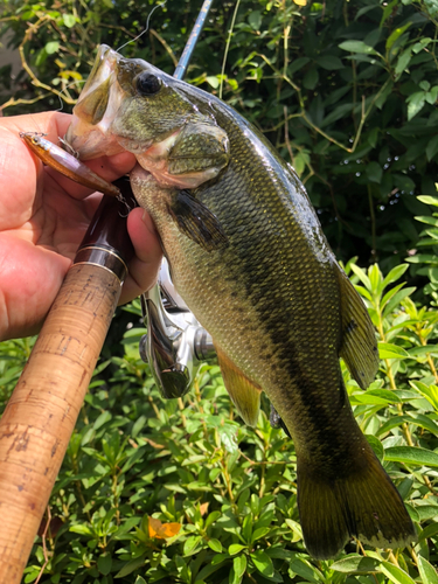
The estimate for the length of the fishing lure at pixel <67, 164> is 2.1 inches.
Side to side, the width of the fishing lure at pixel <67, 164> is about 0.4 inches.
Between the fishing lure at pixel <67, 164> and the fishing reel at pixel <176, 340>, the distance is 4.0 inches.
